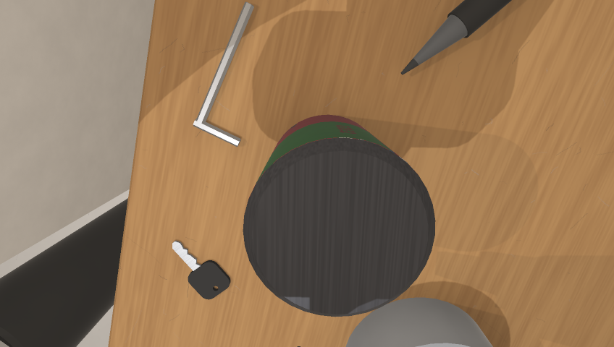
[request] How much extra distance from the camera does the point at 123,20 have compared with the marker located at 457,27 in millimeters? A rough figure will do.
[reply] 489 mm
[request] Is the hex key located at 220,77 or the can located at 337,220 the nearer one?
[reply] the can
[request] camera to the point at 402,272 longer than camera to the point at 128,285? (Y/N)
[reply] N
